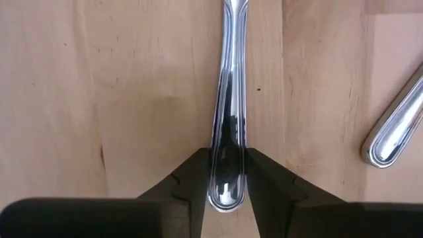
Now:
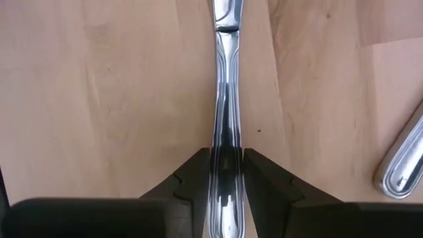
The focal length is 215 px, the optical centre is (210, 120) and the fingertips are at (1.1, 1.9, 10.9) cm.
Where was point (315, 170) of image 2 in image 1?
[309, 136]
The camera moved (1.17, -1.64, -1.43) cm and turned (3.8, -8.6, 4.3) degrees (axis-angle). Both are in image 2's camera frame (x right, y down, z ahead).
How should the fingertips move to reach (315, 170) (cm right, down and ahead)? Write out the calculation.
In image 1: (309, 136)
Lens distortion: small
Corrected for the turn = (309, 136) rotated by (-3.8, 8.6, -4.3) degrees = (354, 143)
Disparity in x = 354 − 315 = 39 px
Pixels from centre = 354 − 210 = 144 px
Depth = (focal length × move right − pixels from centre × move ahead) / disparity = (215 × 1.17 − 144 × (-1.43)) / 39 = (251.55 − (-205.92)) / 39 = 457.47 / 39 = 11.7 cm
Right of the camera = (x − centre x) × depth / focal length = (315 − 210) × 11.7 / 215 = 5.7 cm
Down from the camera = (y − centre y) × depth / focal length = (170 − 120) × 11.7 / 215 = 2.7 cm
From the fingertips = (right, down, depth) − fingertips = (5.7, 2.7, 11.7) − (1.1, 1.9, 10.9) = (4.6, 0.8, 0.8) cm
Between the fingers? maybe
